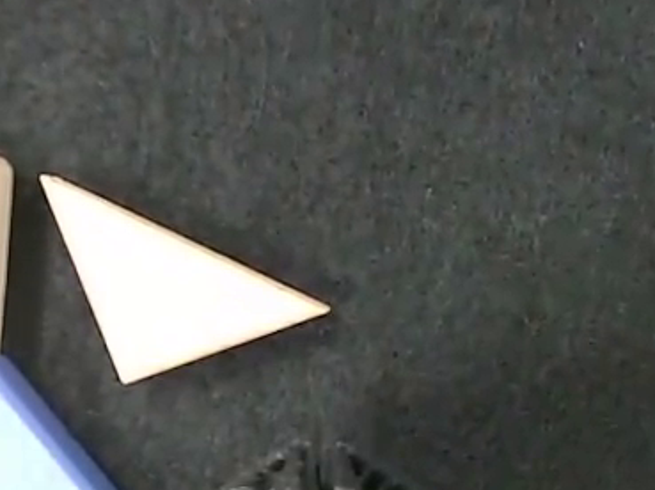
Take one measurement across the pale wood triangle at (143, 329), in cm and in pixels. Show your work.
True size ≈ 2.6 cm
Edges: (119, 381), (187, 238)
Apparent size = sqrt((187 - 119)^2 + (381 - 238)^2) = 158 px
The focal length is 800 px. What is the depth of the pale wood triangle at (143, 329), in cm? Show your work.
Distance = focal length * true size / apparent size = 800 * 2.6 / 158 = 13.2 cm
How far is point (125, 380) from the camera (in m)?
0.131
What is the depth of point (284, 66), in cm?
13.3
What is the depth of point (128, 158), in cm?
13.5
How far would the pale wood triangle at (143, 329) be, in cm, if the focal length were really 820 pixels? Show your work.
Distance = focal length * true size / apparent size = 820 * 2.6 / 158 = 13.5 cm
